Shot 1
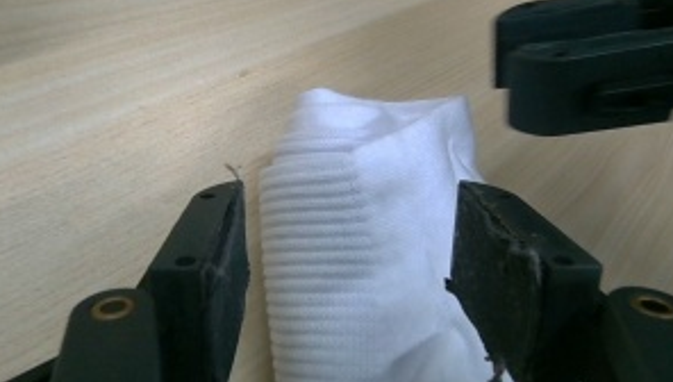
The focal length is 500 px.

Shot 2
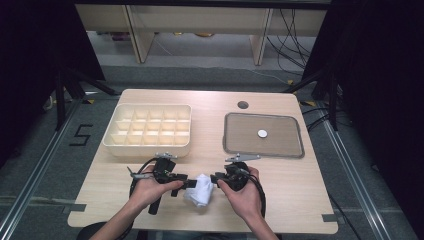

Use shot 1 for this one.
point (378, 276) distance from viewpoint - 4.1 inches.
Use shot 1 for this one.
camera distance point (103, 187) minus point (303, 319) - 1.1 inches.
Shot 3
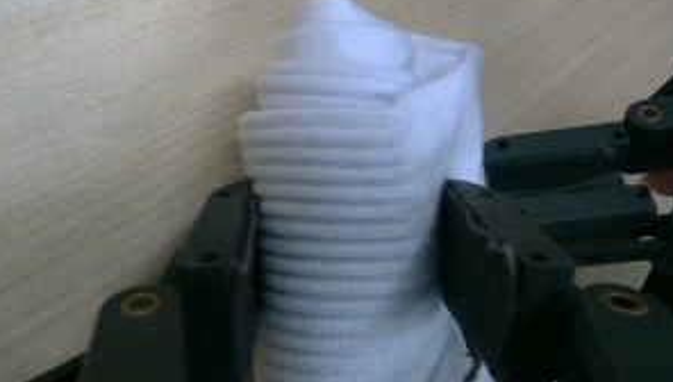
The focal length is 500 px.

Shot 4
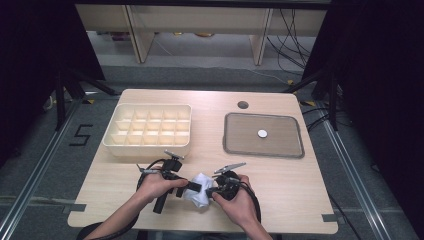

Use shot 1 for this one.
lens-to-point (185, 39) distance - 6.2 inches.
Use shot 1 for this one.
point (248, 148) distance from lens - 6.2 inches.
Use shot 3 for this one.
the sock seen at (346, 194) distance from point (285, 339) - 1.1 inches.
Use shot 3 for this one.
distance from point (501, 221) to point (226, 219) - 1.7 inches.
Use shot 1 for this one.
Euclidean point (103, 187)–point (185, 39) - 2.3 inches.
